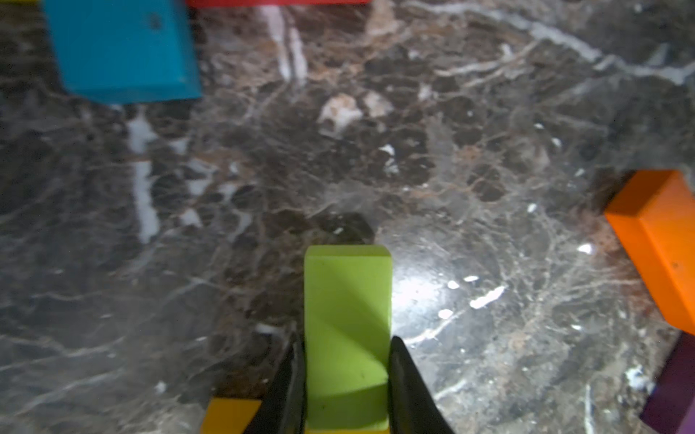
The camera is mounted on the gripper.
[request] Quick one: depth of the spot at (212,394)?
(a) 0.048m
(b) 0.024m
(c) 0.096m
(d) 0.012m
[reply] c
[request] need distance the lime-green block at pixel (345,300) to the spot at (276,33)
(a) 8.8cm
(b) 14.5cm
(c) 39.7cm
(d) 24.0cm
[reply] a
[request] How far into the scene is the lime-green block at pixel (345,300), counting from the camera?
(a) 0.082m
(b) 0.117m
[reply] a
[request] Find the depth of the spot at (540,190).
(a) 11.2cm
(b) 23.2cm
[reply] a
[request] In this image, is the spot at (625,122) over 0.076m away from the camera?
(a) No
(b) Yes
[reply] b
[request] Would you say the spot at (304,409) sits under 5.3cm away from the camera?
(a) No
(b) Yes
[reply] a
